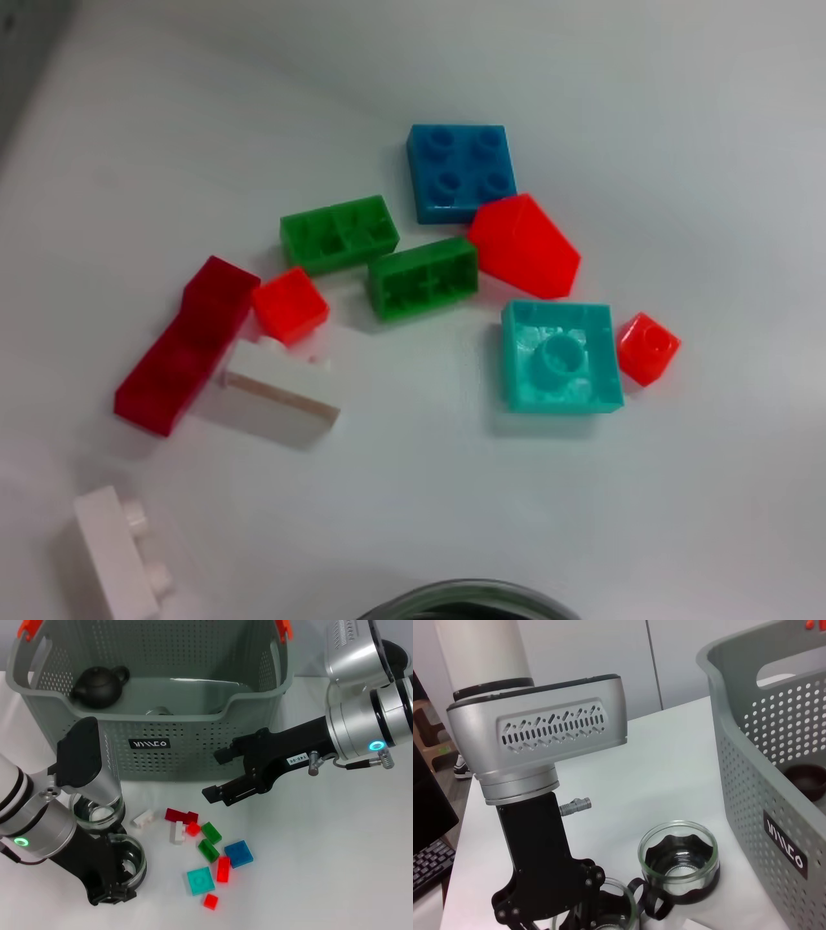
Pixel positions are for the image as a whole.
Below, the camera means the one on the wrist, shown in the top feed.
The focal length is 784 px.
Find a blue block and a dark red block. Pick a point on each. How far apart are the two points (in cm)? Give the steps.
Blue block: at (461, 172), depth ≈ 25.0 cm
Dark red block: at (184, 344), depth ≈ 20.6 cm
Gap across the image ≈ 9.2 cm
Depth gap = 25.0 - 20.6 = 4.4 cm
Distance = √(gap across the image² + depth gap²) = √(9.2² + 4.4²) = 10.2 cm
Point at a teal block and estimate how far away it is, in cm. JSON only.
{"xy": [557, 355], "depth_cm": 23.0}
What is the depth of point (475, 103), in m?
0.271
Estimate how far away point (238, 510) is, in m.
0.202
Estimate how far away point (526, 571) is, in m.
0.211
